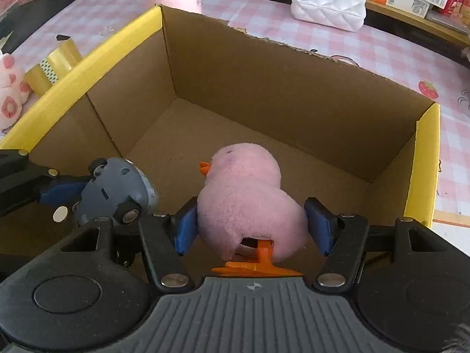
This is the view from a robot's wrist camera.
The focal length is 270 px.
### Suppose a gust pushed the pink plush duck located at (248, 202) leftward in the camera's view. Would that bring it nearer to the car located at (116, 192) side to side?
Yes

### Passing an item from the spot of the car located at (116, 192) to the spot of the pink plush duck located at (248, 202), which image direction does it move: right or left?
Right

